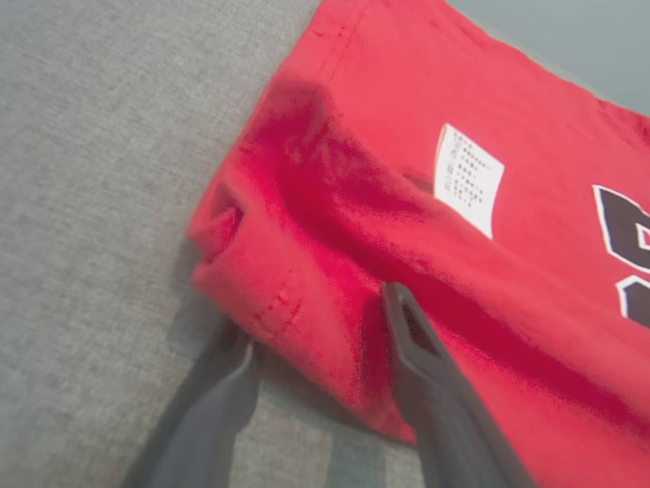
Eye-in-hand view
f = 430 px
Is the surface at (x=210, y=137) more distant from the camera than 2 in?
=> yep
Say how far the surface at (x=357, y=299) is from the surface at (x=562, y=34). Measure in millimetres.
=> Approximately 622 mm.
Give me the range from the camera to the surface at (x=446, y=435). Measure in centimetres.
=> 7.0 cm.
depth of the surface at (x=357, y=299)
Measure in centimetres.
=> I'd estimate 11.4 cm.
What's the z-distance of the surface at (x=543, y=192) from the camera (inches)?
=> Somewhere near 7.1 in.
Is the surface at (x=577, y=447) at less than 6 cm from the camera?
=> nope
